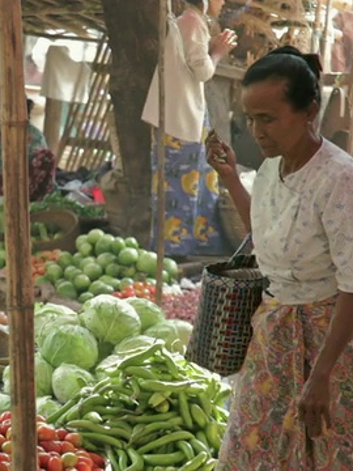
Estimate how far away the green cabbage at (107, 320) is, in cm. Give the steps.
Endpoints: (87, 329), (133, 306)
Real span ≈ 25.3 cm
Span in the image = √((133 − 87)² + (329 − 306)²) = 51 px
Focal length ≈ 970 px
Depth = focal length × real span / span in the image = 970 × 25.3 / 51 = 481.2 cm
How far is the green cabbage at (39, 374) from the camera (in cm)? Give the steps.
Endpoints: (2, 373), (52, 373)
Real span ≈ 23.8 cm
Span in the image = 52 − 2 = 50 px
Depth = focal length × real span / span in the image = 970 × 23.8 / 50 = 461.7 cm
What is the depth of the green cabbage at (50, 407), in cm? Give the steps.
Endpoints: (35, 405), (62, 405)
Real span ≈ 11.7 cm
Span in the image = 62 − 35 = 27 px
Depth = focal length × real span / span in the image = 970 × 11.7 / 27 = 420.3 cm
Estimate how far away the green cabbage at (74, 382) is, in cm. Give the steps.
Endpoints: (55, 397), (89, 372)
Real span ≈ 19.3 cm
Span in the image = √((89 − 55)² + (397 − 372)²) = 42 px
Depth = focal length × real span / span in the image = 970 × 19.3 / 42 = 445.7 cm
